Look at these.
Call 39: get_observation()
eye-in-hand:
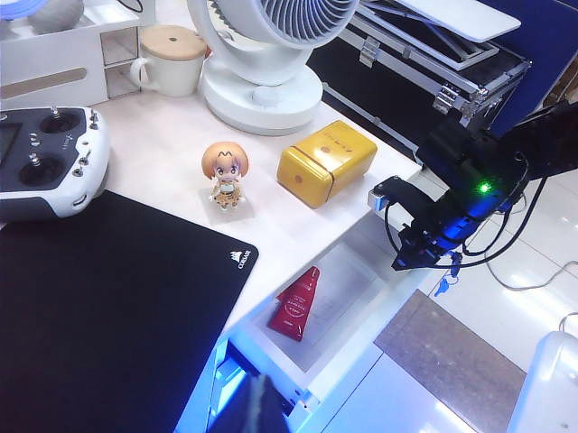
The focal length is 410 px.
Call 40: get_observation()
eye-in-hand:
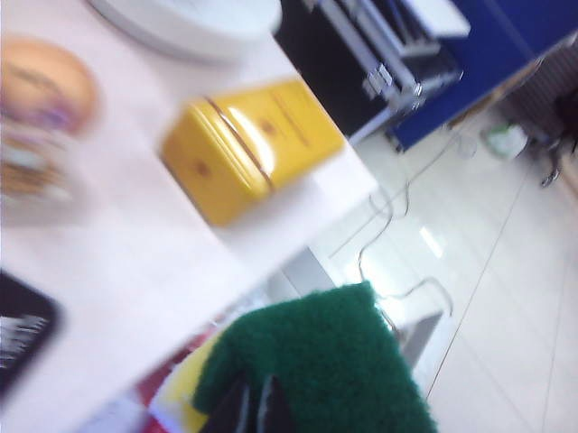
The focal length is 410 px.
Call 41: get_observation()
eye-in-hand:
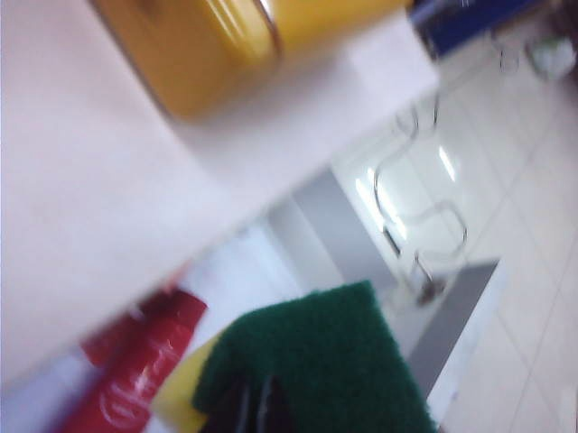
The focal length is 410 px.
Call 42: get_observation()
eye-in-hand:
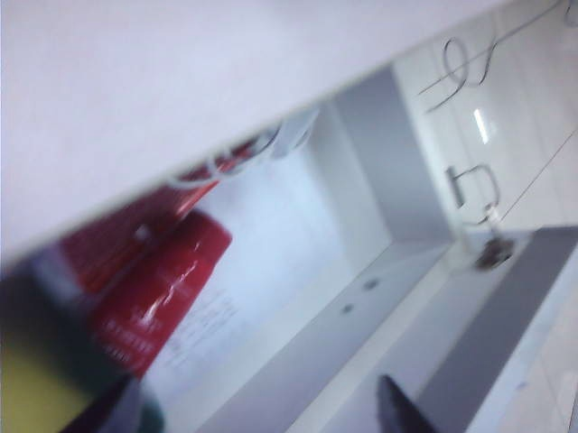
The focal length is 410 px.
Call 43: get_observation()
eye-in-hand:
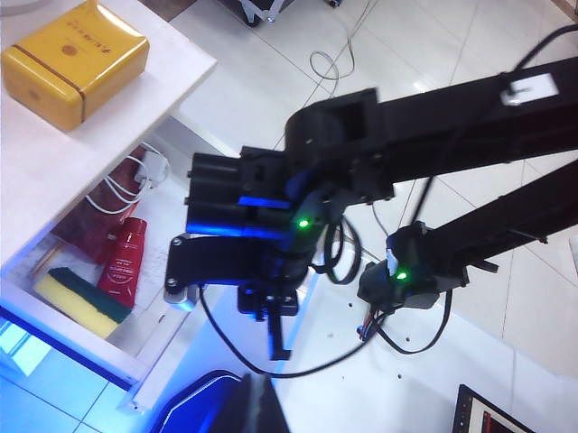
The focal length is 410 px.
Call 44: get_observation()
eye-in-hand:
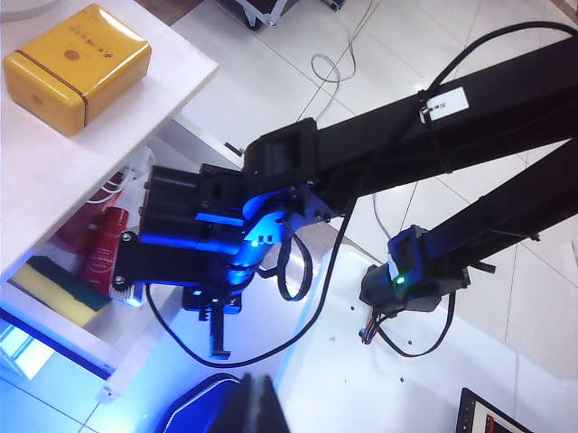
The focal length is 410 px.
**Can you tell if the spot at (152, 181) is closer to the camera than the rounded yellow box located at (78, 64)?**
yes

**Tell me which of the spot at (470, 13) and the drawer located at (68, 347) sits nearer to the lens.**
Of the spot at (470, 13) and the drawer located at (68, 347), the lower depth value goes to the drawer located at (68, 347).

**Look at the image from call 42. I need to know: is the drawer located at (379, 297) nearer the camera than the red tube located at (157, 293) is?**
no

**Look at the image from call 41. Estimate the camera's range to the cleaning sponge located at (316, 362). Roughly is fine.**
The photo places the cleaning sponge located at (316, 362) at a depth of 105 mm.

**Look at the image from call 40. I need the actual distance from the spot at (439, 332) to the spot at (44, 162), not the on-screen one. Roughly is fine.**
A straight line from the spot at (439, 332) to the spot at (44, 162) would be 425 mm long.

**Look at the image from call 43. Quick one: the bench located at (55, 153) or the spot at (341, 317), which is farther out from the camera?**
Between the spot at (341, 317) and the bench located at (55, 153), the object deeper in the scene is the spot at (341, 317).

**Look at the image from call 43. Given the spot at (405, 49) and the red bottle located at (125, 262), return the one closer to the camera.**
Comparing the spot at (405, 49) with the red bottle located at (125, 262), the nearer to the camera is the red bottle located at (125, 262).

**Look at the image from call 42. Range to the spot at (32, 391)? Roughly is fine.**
The spot at (32, 391) has a depth from the camera of 196 mm.

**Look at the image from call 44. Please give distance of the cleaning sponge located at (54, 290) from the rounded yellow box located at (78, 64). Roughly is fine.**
The real-world distance between the cleaning sponge located at (54, 290) and the rounded yellow box located at (78, 64) is approximately 253 mm.

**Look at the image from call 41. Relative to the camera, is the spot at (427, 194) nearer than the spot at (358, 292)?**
no

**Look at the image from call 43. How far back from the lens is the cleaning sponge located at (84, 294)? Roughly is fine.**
The estimated depth of the cleaning sponge located at (84, 294) from the camera is 491 mm.

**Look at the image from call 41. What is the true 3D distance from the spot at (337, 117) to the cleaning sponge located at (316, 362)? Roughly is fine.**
Straight-line distance, the spot at (337, 117) to the cleaning sponge located at (316, 362): 167 mm.

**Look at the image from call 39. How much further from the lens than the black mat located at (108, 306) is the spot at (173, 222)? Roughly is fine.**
Subtracting the depth of the black mat located at (108, 306) from that of the spot at (173, 222) gives 90 mm.

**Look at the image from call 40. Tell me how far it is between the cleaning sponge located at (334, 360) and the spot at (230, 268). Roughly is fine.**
Between the cleaning sponge located at (334, 360) and the spot at (230, 268), the distance is 207 mm.

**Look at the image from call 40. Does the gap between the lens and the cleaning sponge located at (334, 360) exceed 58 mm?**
yes

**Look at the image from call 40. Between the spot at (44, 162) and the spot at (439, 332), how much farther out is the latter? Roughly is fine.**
The distance from the camera to the spot at (439, 332) exceeds that to the spot at (44, 162) by 266 mm.

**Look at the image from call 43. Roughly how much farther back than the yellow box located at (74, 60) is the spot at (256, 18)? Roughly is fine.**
Along the viewing axis, the spot at (256, 18) lies beyond the yellow box located at (74, 60) by 1333 mm.

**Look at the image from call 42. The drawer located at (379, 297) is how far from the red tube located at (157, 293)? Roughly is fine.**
The Euclidean distance from the red tube located at (157, 293) to the drawer located at (379, 297) measures 169 mm.

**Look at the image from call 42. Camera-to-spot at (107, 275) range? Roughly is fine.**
From the lens, the spot at (107, 275) is about 230 mm away.

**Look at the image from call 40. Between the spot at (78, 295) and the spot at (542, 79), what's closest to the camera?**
Between the spot at (78, 295) and the spot at (542, 79), the one that comes first in depth is the spot at (78, 295).

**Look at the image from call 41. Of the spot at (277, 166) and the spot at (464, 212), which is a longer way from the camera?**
Of the spot at (277, 166) and the spot at (464, 212), the camera is farther from the spot at (464, 212).

